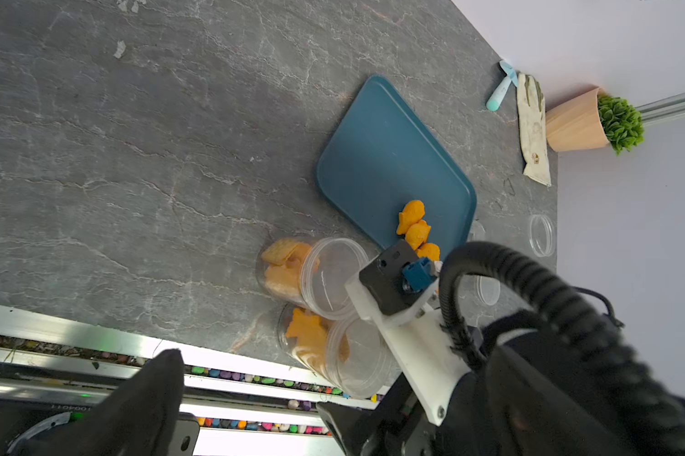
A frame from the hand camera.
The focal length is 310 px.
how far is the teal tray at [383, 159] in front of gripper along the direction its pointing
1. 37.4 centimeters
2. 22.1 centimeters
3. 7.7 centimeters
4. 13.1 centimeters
1
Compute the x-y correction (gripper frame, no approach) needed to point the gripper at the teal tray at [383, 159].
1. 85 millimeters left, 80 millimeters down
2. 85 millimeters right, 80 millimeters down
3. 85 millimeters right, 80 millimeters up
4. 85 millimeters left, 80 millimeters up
2
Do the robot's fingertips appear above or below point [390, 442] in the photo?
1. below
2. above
2
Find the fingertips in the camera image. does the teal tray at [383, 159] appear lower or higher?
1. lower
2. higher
2
